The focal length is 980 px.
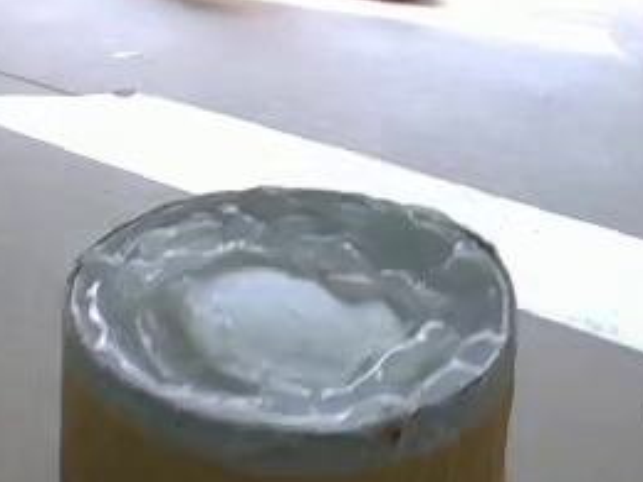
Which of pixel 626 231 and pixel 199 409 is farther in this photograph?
pixel 626 231

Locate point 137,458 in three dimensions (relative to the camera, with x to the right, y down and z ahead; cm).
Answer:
(-2.0, 2.4, 10.5)

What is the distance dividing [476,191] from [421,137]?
0.047 metres

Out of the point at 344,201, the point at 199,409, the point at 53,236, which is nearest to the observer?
the point at 199,409

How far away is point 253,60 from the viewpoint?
456mm

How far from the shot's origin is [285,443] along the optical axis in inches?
3.89

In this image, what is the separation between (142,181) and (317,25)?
206mm

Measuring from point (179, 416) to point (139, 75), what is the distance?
34.8 cm

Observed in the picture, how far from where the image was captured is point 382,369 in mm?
108

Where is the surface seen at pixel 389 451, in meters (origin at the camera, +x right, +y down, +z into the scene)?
(0.007, 0.022, 0.102)

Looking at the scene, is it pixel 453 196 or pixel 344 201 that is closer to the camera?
pixel 344 201

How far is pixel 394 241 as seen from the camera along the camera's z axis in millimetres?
128

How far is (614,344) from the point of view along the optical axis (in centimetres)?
26.3

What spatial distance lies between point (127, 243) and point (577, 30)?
0.432m

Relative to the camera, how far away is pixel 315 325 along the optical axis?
11.5 cm

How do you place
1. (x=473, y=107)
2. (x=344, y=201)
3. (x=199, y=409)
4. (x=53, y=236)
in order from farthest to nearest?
1. (x=473, y=107)
2. (x=53, y=236)
3. (x=344, y=201)
4. (x=199, y=409)

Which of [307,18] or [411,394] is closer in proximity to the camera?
[411,394]

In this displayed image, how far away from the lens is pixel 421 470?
104 millimetres

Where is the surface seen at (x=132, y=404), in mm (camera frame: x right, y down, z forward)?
(-20, 18, 104)

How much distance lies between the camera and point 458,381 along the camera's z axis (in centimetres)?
10.6

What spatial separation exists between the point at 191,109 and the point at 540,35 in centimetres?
20.0

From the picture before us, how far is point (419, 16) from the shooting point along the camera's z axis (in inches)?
20.91
